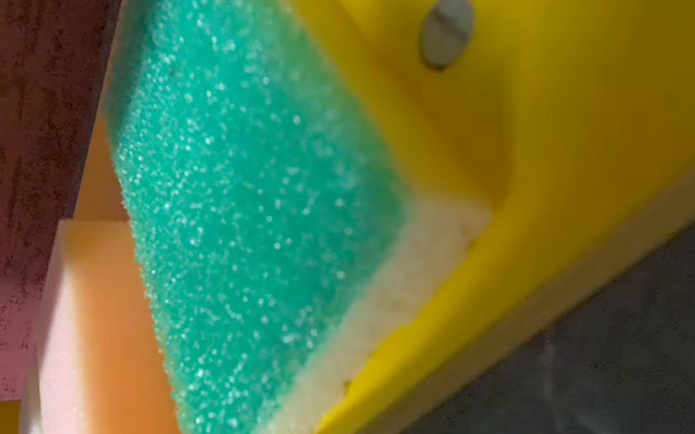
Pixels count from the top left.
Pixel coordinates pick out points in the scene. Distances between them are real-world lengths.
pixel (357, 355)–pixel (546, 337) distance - 1.0 in
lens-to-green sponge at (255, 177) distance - 3.2 in
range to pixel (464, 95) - 3.0 in
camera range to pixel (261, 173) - 3.2 in
